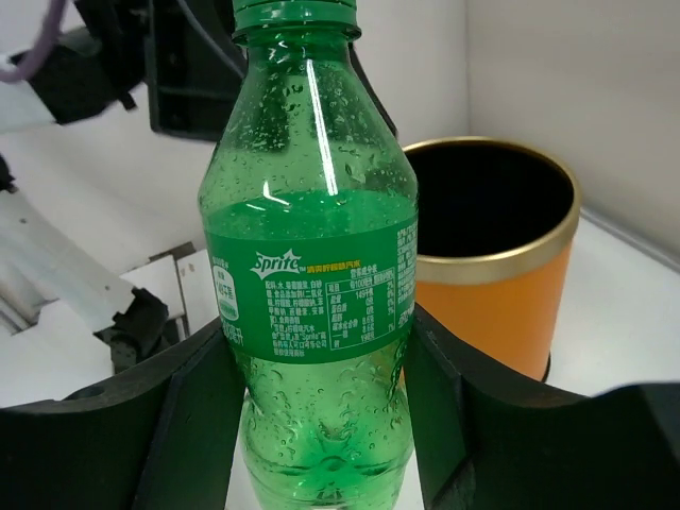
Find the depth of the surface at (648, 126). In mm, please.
Around 621 mm
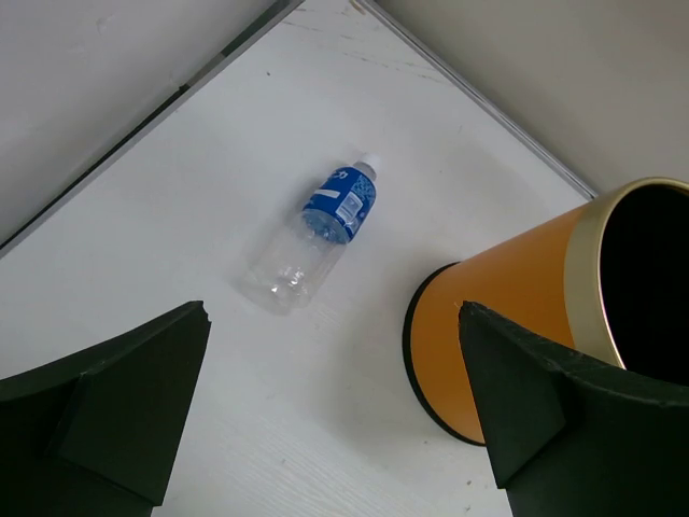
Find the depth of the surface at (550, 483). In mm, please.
Around 84 mm
